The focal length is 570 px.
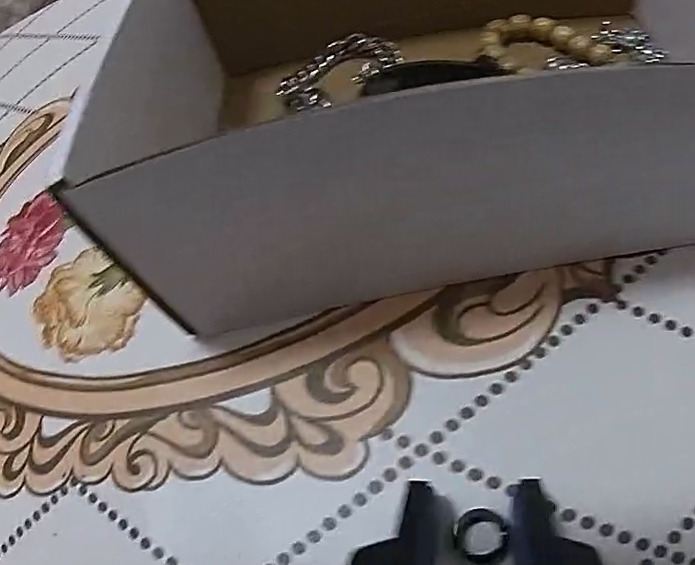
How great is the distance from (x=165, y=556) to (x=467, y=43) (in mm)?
196

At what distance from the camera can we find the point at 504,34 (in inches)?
7.45

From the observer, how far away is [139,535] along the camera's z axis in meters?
0.135

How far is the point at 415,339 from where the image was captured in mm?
144

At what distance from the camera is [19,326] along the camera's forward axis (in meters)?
0.184

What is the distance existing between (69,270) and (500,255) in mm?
149

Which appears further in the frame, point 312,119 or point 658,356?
point 658,356

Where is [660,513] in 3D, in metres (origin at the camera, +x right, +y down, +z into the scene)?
(0.071, 0.053, 0.107)

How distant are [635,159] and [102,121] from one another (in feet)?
0.391

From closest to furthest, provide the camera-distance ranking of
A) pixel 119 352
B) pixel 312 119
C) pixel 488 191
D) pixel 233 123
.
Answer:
pixel 312 119 → pixel 488 191 → pixel 119 352 → pixel 233 123

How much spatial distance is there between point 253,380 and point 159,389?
0.099 ft

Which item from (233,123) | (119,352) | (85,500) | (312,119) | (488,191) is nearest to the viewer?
(312,119)

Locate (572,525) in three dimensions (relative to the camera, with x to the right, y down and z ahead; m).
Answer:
(0.050, 0.055, 0.112)

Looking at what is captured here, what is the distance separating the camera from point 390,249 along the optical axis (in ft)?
0.434

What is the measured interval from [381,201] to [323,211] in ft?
0.041

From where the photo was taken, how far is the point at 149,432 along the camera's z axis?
150 mm

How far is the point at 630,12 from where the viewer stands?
190mm

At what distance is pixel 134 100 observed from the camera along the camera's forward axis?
0.446 feet

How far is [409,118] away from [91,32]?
27.8 centimetres

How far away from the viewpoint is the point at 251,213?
0.380 ft

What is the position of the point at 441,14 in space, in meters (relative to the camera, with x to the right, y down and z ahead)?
(0.031, -0.103, 0.196)

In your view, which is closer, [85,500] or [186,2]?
[85,500]
